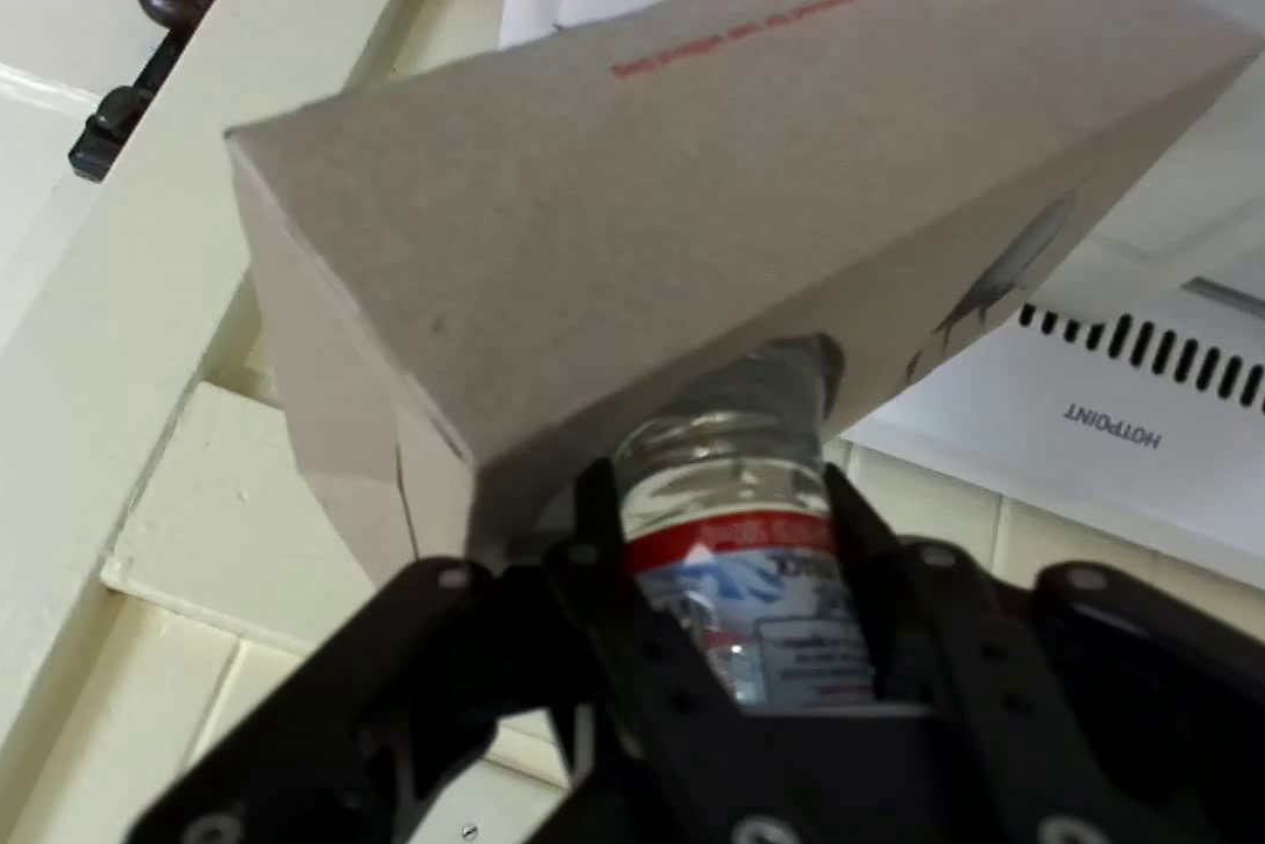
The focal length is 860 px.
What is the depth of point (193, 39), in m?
0.465
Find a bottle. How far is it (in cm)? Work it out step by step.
Pixel: (730, 555)
Endpoints: (627, 542), (831, 522)
Size in pixels = √((831 − 627)² + (542 − 522)²) = 205 px
Actual size ≈ 3.3 cm
Depth = focal length × actual size ÷ size in pixels = 860 × 3.3 ÷ 205 = 13.8 cm
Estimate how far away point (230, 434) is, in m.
0.396
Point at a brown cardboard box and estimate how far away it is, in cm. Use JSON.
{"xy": [698, 179], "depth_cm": 15.4}
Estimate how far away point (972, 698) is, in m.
0.089
